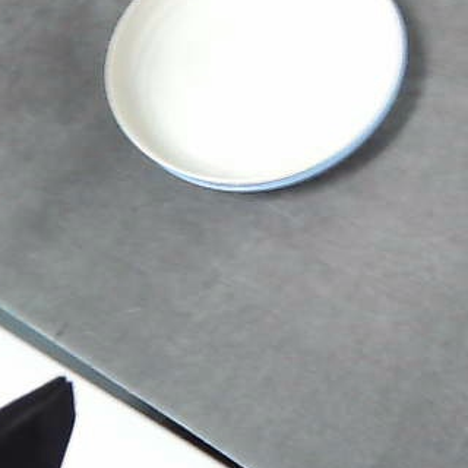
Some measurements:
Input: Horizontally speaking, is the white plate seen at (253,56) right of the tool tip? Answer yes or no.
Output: no
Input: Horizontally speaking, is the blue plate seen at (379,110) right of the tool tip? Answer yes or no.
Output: yes
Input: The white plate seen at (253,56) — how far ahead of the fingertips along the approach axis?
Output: 38.9 centimeters
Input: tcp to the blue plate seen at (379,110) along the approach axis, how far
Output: 31.8 centimeters
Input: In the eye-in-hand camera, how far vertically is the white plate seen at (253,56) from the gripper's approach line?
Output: up: 2.2 centimeters
